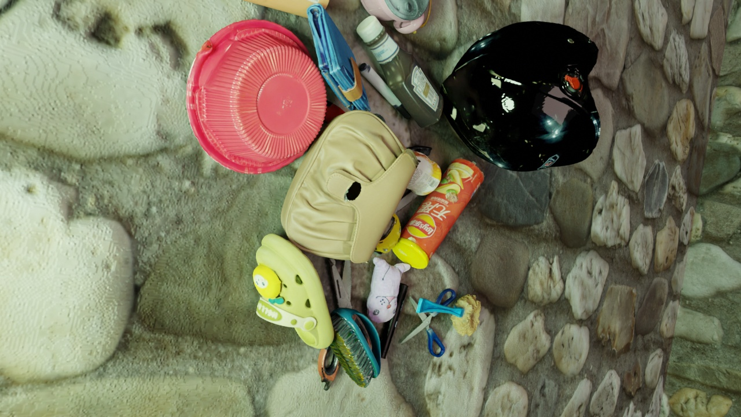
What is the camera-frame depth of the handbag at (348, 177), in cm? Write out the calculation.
Opposite edges: (376, 115), (308, 252)
Physical span across the view ≈ 20.8 cm
Span in the image = √((376 − 308)² + (252 − 115)²) = 153 px
Focal length ≈ 530 px
Distance = focal length × physical span ÷ span in the image = 530 × 20.8 ÷ 153 = 72.1 cm
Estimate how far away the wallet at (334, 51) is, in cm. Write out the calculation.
Opposite edges: (316, 3), (353, 110)
Physical span across the view ≈ 15.1 cm
Span in the image = √((353 − 316)² + (110 − 3)²) = 113 px
Distance = focal length × physical span ÷ span in the image = 530 × 15.1 ÷ 113 = 70.8 cm
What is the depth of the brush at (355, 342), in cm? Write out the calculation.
Opposite edges: (357, 310), (357, 384)
Physical span across the view ≈ 11.3 cm
Span in the image = 384 − 310 = 74 px
Distance = focal length × physical span ÷ span in the image = 530 × 11.3 ÷ 74 = 80.9 cm
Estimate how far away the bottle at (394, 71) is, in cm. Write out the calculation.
Opposite edges: (359, 23), (433, 124)
Physical span across the view ≈ 19.9 cm
Span in the image = √((433 − 359)² + (124 − 23)²) = 125 px
Distance = focal length × physical span ÷ span in the image = 530 × 19.9 ÷ 125 = 84.4 cm
